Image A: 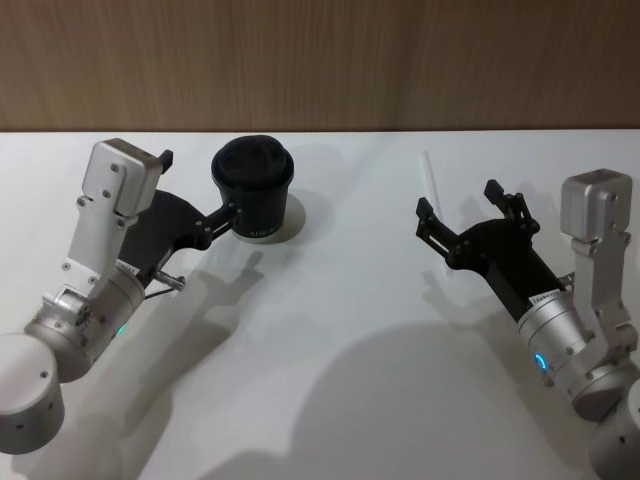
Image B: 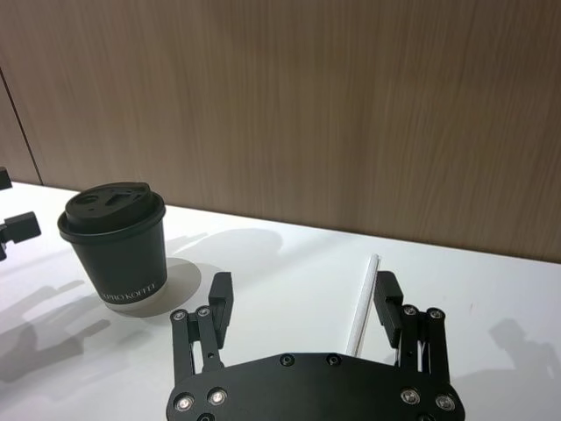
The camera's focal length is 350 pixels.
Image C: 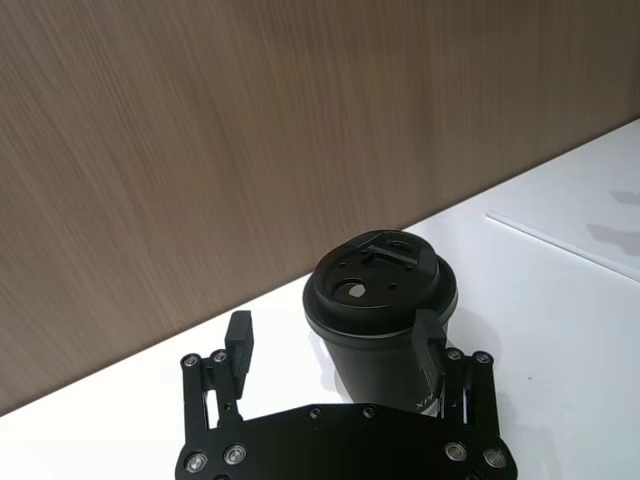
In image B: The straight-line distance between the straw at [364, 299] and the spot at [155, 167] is 340 mm.
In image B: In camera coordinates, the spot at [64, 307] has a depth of 329 mm.
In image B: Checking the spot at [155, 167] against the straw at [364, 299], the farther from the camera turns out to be the spot at [155, 167].
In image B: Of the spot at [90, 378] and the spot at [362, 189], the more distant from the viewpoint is the spot at [362, 189].
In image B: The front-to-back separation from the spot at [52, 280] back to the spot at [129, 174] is 151 mm.
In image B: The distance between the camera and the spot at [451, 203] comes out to 380 mm.
